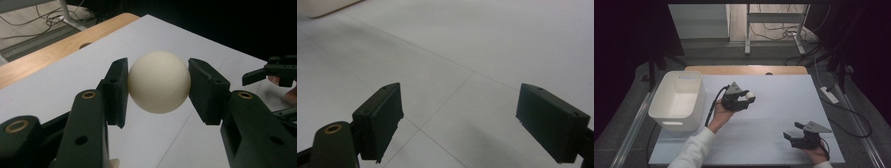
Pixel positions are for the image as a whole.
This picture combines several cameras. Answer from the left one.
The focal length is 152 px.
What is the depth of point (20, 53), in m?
1.369
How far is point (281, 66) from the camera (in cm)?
26.5
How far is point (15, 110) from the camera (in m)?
0.251
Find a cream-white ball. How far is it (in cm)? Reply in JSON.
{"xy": [159, 82], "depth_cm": 9.6}
